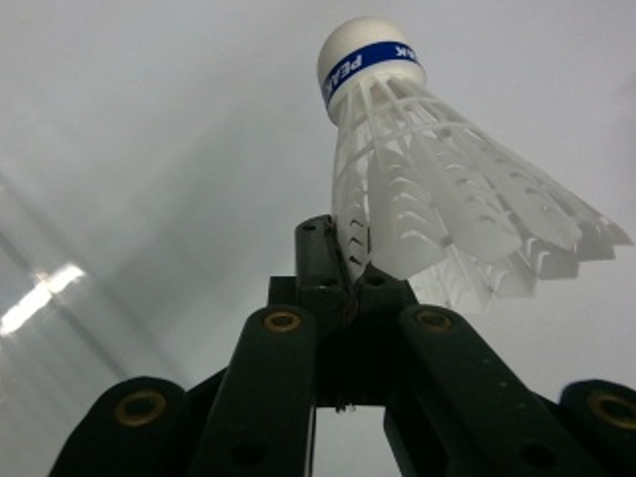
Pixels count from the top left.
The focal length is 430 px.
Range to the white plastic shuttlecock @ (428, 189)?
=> Depth: 9.0 cm.
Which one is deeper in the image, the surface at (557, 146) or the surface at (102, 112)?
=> The surface at (557, 146) is further away.
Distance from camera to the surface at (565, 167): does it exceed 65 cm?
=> no
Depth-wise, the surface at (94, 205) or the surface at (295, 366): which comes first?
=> The nearer one is the surface at (295, 366).
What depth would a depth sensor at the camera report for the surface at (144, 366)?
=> Roughly 22.9 cm.
